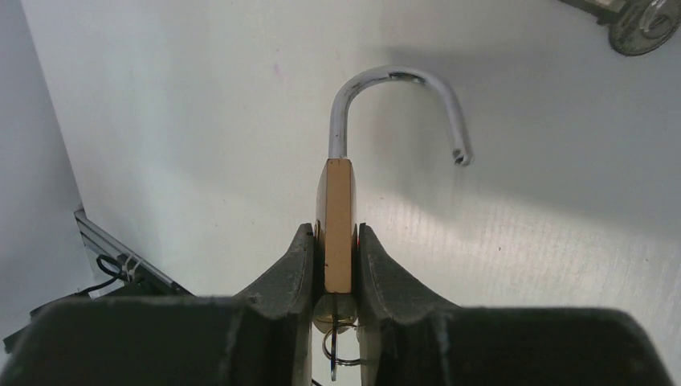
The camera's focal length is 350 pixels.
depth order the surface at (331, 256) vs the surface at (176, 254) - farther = the surface at (176, 254)
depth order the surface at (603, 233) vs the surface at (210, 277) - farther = the surface at (210, 277)
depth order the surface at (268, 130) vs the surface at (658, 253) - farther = the surface at (268, 130)
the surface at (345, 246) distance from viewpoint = 0.111 meters
